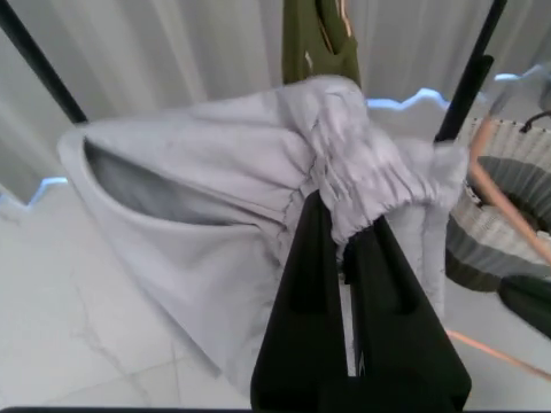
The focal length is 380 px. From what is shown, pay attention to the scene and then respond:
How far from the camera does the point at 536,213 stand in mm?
1118

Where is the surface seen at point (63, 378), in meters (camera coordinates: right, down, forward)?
(-0.635, 0.518, 1.156)

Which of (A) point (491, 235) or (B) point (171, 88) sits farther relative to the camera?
(B) point (171, 88)

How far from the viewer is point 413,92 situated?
5.318 ft

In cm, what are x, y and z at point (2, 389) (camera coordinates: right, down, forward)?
(-80.5, 54.4, 115.0)

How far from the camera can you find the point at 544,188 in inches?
41.85

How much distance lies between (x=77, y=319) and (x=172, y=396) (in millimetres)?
417

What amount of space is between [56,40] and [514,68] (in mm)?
1817

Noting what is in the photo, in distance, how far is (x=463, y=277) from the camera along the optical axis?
1.14 meters

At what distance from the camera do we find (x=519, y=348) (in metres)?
1.08

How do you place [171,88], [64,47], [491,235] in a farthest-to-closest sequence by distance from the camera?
1. [171,88]
2. [64,47]
3. [491,235]

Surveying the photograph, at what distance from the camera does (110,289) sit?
129.8cm

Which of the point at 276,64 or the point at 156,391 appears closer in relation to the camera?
the point at 156,391

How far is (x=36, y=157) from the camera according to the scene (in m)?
1.42

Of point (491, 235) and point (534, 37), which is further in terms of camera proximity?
point (534, 37)

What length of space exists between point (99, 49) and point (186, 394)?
1.05m

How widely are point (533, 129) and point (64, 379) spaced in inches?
60.12

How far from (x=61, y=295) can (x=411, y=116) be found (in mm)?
1536

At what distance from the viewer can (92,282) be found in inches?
51.81

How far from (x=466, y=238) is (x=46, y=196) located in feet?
5.01

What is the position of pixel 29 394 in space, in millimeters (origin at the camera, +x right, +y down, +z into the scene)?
(-724, 555, 1139)

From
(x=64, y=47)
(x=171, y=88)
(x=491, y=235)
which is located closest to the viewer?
(x=491, y=235)

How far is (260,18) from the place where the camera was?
117.0cm
